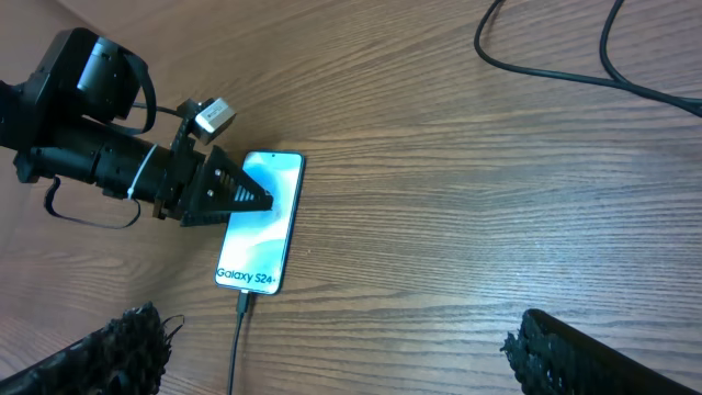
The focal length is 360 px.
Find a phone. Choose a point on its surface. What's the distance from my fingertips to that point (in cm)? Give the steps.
Where the fingertips would meet: pixel (346, 326), depth ≈ 9.5 cm
Phone: pixel (259, 229), depth ≈ 39.7 cm
Ahead = object depth − fingertip depth = 39.7 − 9.5 = 30.2 cm
Right of the fingertips ≈ -9.8 cm
Down from the fingertips ≈ 0.3 cm
Straight-line distance = √(ahead² + right² + down²) = √(30.2² + (-9.8)² + 0.3²) = 31.8 cm
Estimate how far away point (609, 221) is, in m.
0.252
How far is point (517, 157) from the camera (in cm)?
29.8
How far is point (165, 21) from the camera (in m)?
0.741
